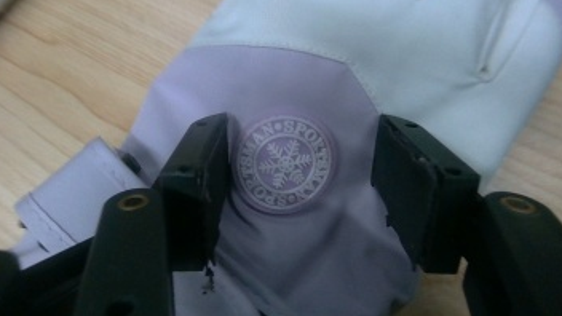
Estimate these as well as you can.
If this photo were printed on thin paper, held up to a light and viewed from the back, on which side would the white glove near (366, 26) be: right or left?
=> left
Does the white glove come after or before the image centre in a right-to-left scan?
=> before
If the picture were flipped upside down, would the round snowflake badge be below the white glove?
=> no
